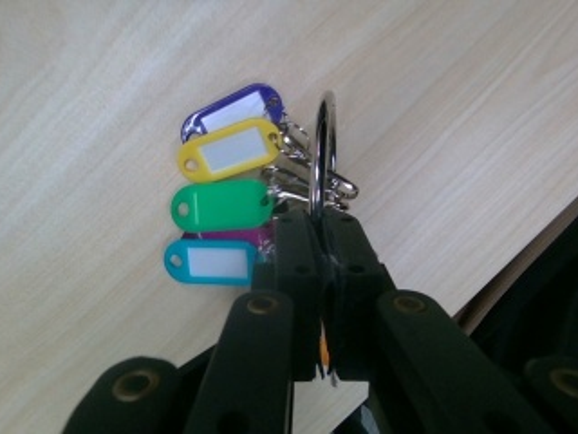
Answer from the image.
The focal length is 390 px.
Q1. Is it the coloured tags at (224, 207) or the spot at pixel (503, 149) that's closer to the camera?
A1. The coloured tags at (224, 207)

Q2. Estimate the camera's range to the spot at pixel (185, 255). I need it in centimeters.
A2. 17.9 cm

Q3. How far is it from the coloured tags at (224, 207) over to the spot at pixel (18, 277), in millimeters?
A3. 99 mm

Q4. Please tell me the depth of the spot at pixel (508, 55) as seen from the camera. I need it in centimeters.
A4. 19.9 cm

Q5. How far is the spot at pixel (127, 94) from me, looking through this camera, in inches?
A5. 6.5 in

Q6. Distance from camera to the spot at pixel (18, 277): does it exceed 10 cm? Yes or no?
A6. Yes

